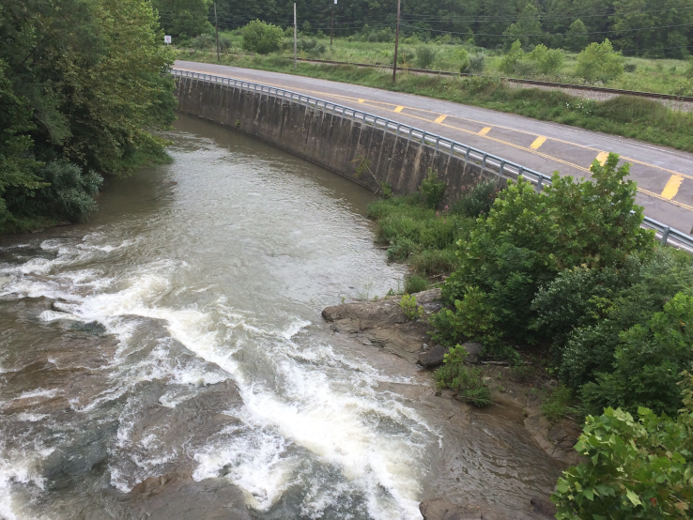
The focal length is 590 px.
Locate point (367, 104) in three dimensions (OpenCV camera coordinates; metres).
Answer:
(1.32, -9.85, 37.44)

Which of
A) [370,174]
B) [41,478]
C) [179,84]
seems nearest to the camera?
[41,478]

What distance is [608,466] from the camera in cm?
649

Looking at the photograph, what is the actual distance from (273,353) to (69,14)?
1496 centimetres

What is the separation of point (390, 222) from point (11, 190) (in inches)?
534

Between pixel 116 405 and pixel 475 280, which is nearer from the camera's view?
pixel 116 405

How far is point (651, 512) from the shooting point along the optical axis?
20.5 feet

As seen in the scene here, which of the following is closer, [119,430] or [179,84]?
[119,430]

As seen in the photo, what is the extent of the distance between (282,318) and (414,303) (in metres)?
3.50

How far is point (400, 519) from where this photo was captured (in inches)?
361

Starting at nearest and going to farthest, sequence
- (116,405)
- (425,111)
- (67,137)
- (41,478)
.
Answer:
(41,478) < (116,405) < (67,137) < (425,111)

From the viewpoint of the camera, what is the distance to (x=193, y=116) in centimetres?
4671

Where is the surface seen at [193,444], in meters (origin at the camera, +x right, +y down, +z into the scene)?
(-2.74, 3.31, 10.53)

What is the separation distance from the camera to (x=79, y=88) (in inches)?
863

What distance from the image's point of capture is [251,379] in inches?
498

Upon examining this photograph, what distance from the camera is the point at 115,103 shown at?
22942 mm

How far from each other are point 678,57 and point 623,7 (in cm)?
1029

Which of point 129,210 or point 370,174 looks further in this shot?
point 370,174

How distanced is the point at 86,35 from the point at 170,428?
15909 millimetres

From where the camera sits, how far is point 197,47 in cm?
7355

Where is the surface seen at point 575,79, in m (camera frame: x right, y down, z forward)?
(14.59, -11.57, 38.42)

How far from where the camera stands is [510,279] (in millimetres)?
13417

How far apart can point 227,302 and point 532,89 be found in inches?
1015
